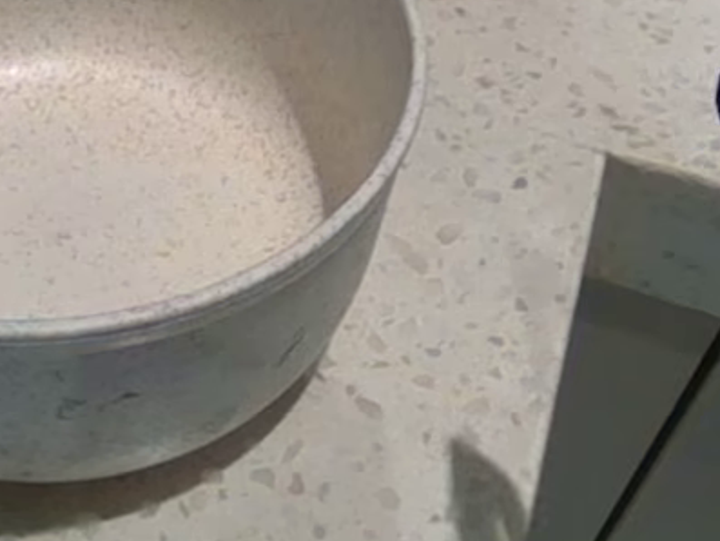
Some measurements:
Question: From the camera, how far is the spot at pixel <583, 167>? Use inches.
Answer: About 9.9 inches.

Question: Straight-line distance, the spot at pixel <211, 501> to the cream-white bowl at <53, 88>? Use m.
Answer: About 0.100 metres.

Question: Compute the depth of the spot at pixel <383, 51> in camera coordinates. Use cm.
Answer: About 20.7 centimetres.

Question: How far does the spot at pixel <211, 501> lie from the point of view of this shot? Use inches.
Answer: About 7.8 inches.

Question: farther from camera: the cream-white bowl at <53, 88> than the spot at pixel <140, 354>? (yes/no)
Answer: Yes.

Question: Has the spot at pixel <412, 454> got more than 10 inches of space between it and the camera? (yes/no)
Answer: No.

